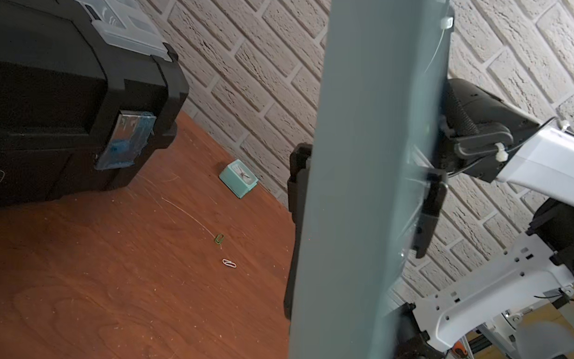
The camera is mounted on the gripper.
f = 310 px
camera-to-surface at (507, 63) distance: 0.580 m.
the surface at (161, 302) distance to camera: 0.364 m.
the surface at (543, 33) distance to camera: 0.554 m.
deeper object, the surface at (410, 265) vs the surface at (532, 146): The surface at (410, 265).
